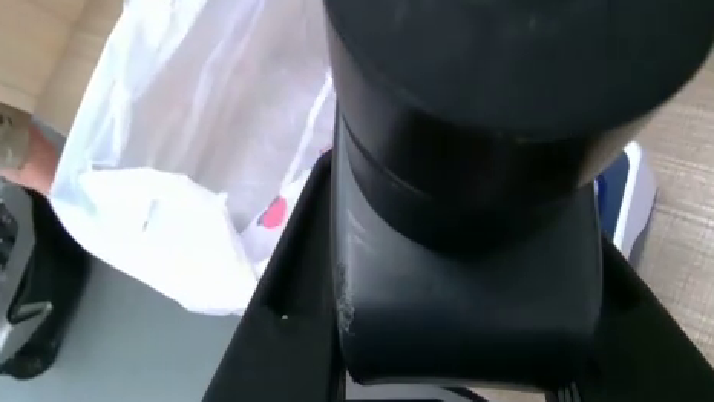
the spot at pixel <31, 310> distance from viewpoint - 174 centimeters
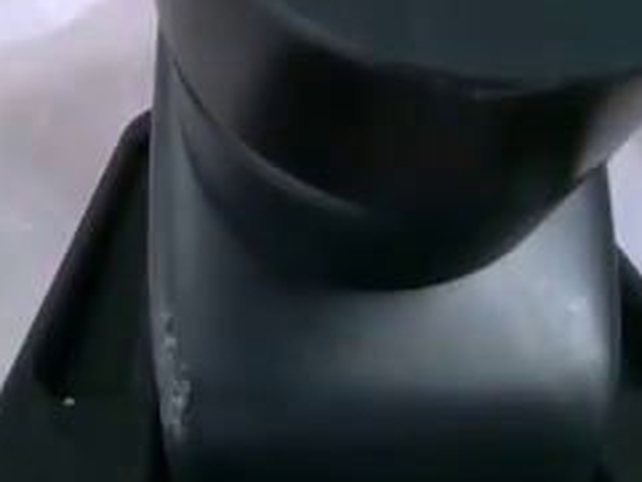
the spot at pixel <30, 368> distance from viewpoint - 8 centimeters
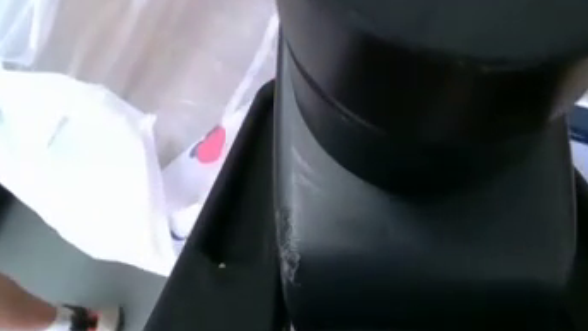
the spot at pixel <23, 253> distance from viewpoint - 185 centimeters
